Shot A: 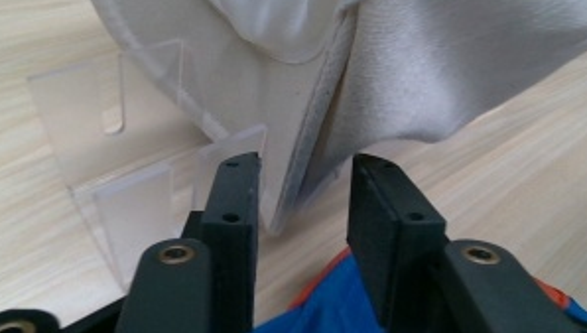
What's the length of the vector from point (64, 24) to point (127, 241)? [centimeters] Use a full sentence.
The real-world distance between point (64, 24) and point (127, 241) is approximately 22 cm.
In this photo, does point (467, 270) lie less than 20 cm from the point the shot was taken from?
Yep
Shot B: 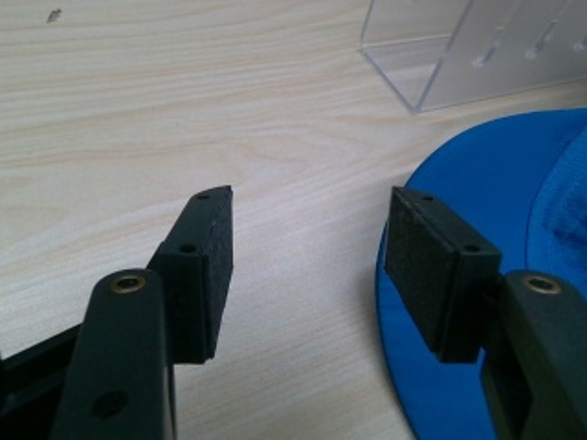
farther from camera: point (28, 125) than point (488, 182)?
Yep
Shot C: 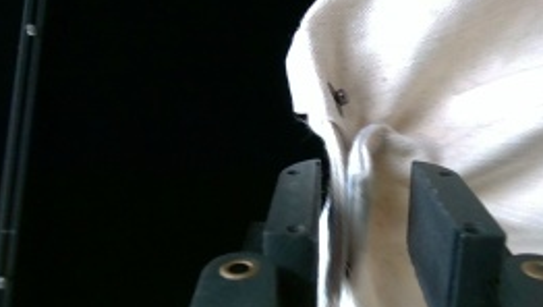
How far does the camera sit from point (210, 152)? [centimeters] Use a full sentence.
The camera depth at point (210, 152) is 119 cm.
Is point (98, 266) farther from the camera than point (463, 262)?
Yep
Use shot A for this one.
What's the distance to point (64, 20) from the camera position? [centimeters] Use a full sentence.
Point (64, 20) sits 30 cm from the camera.
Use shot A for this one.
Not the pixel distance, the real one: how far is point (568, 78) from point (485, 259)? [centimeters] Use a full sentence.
The distance separating point (568, 78) and point (485, 259) is roughly 35 cm.
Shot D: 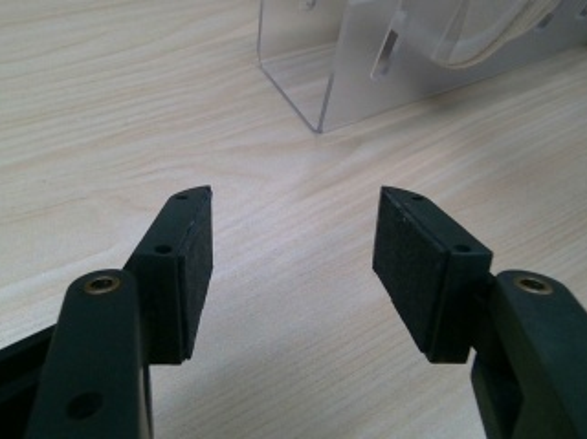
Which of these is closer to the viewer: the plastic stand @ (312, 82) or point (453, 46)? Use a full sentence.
Weighing the plastic stand @ (312, 82) against point (453, 46) for camera distance, the nearer is point (453, 46).
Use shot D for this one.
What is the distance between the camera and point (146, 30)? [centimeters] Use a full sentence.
The camera's distance to point (146, 30) comes out to 24 cm.
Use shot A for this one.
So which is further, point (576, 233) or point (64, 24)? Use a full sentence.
Measured from the camera, the farther of point (576, 233) and point (64, 24) is point (64, 24).
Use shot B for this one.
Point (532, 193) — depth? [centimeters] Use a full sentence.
Point (532, 193) lies at roughly 16 cm from the camera.
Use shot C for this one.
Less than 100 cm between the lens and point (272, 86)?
Nope
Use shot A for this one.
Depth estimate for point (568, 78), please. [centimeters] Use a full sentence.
Point (568, 78) has a depth from the camera of 36 cm.
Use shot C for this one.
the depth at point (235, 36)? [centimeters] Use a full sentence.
Looking through the camera, point (235, 36) is about 119 cm away.
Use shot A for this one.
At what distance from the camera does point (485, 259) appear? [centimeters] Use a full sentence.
Seen from the camera, point (485, 259) lies at a depth of 7 cm.
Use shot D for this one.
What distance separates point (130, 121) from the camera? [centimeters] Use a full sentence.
The distance from the camera to point (130, 121) is 19 cm.
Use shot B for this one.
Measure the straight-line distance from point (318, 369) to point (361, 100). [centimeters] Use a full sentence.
distance from point (318, 369) to point (361, 100) is roughly 15 cm
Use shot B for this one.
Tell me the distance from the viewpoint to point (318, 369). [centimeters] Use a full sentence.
The estimated depth of point (318, 369) from the camera is 14 cm.
